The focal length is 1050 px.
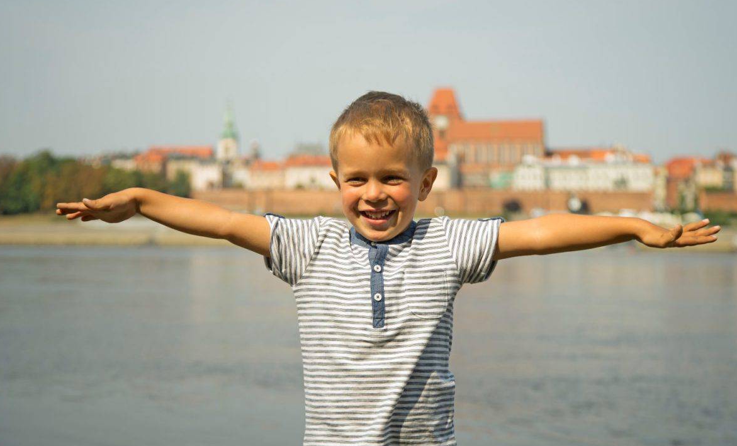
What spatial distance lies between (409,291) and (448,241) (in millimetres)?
111

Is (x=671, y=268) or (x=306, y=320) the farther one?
(x=671, y=268)

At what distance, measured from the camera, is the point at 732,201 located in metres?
69.7

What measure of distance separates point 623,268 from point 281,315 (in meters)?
18.9

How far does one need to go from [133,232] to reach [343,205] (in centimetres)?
4518

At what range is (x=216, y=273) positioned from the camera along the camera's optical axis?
22413 millimetres

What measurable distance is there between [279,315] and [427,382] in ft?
34.9

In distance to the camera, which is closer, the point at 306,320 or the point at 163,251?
the point at 306,320

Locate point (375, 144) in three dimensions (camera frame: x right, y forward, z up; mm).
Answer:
(11, 1642, 123)

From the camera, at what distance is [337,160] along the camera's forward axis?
1.68m

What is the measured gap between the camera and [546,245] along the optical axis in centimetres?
170

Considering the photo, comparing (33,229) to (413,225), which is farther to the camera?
(33,229)

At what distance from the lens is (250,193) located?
72.5 meters

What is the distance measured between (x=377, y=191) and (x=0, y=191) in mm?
58778

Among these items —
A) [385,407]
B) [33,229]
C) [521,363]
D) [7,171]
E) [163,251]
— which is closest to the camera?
[385,407]

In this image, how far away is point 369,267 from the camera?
5.44 ft

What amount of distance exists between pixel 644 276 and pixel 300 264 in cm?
2406

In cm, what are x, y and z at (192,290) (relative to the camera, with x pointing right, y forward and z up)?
(-277, 1657, -107)

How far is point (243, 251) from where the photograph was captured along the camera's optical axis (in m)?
39.9

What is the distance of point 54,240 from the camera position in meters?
42.7

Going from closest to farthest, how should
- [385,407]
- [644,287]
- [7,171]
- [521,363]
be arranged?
[385,407] → [521,363] → [644,287] → [7,171]

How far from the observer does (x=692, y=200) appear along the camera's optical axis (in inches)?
2948

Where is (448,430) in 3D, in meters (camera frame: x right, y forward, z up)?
(0.13, 1.70, -0.34)
